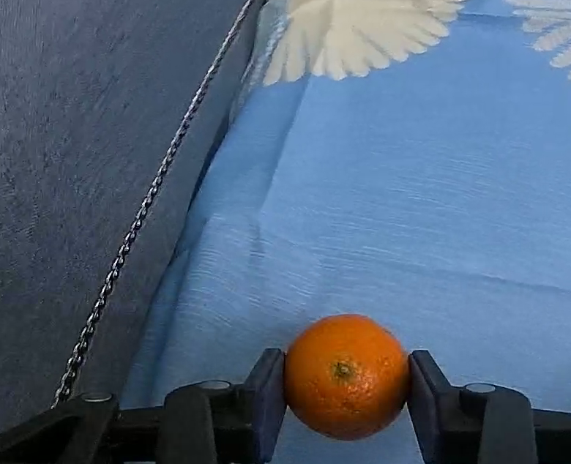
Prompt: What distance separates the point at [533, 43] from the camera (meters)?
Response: 0.323 meters

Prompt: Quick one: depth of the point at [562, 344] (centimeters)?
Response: 21.2 centimeters

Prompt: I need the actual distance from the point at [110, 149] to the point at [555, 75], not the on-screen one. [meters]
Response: 0.269 meters

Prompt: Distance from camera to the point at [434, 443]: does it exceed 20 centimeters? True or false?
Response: False

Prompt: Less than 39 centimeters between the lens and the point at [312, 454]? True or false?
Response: True

